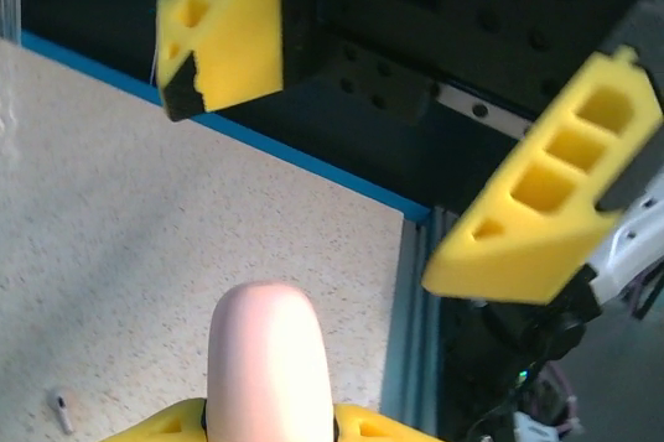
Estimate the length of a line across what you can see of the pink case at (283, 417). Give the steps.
Real size ≈ 1.9 cm
Edges: (206, 417), (333, 417)
Apparent size = 333 - 206 = 127 px
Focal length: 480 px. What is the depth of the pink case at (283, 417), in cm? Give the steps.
Distance from the camera = focal length * real size / apparent size = 480 * 1.9 / 127 = 7.2 cm
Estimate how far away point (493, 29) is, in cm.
14.5
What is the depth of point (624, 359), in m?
0.575
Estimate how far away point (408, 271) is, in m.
0.606
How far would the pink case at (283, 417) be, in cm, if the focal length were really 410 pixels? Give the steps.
Distance from the camera = focal length * real size / apparent size = 410 * 1.9 / 127 = 6.1 cm
